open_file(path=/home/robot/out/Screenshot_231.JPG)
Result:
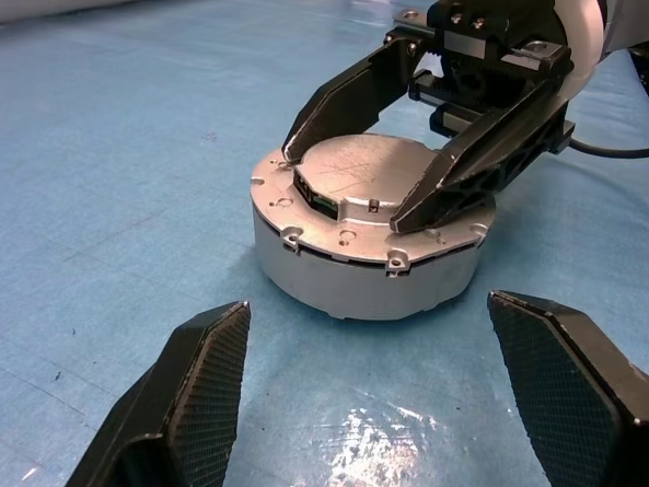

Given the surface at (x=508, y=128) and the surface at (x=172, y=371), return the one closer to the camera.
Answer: The surface at (x=172, y=371)
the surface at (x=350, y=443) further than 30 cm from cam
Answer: No
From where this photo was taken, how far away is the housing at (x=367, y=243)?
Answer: 13.1 cm
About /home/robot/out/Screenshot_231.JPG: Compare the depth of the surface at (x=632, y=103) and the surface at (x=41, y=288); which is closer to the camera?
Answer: The surface at (x=41, y=288)
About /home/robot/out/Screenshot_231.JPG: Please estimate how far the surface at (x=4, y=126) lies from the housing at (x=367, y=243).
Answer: 24.3 cm
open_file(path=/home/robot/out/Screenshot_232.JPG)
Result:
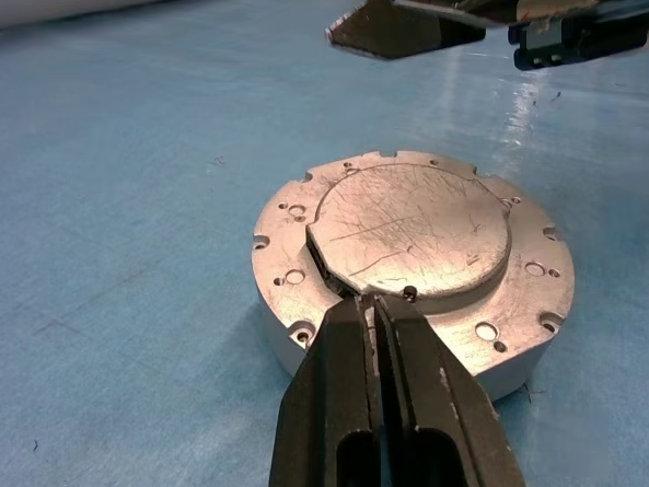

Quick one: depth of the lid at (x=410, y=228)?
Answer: 12.5 cm
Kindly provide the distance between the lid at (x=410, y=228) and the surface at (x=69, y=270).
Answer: 12.5 cm
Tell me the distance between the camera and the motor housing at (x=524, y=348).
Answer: 10.1 cm
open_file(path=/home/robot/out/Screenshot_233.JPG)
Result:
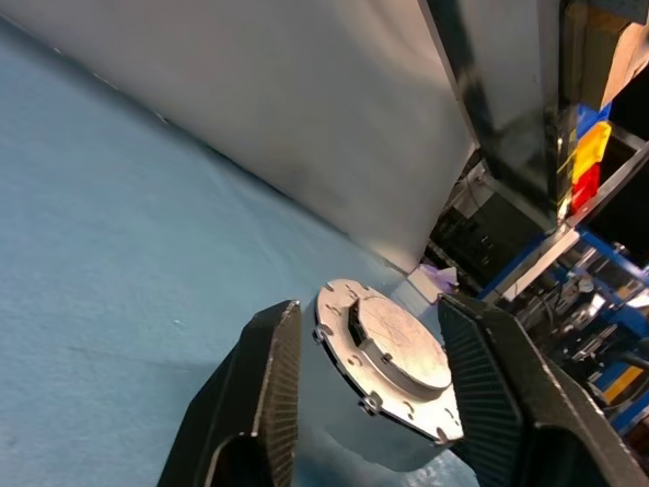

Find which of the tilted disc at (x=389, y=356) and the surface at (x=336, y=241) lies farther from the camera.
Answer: The surface at (x=336, y=241)
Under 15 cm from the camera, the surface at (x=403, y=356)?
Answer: No
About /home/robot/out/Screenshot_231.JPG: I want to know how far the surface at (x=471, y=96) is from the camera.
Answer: 17.1 cm
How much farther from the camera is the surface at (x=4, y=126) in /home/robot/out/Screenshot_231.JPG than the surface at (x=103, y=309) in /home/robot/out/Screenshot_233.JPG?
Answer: 6.4 cm
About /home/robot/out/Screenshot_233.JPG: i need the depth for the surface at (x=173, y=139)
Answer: 46.8 cm
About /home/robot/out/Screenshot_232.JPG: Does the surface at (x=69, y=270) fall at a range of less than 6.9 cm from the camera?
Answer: No
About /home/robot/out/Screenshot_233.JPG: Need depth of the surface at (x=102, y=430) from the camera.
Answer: 13.8 cm
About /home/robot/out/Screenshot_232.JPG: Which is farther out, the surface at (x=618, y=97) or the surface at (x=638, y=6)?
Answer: The surface at (x=618, y=97)
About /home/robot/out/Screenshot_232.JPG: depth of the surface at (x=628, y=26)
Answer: 13.8 cm
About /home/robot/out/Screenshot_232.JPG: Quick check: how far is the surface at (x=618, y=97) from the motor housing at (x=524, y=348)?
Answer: 28.4 cm
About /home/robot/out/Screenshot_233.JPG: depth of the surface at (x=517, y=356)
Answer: 7.2 cm
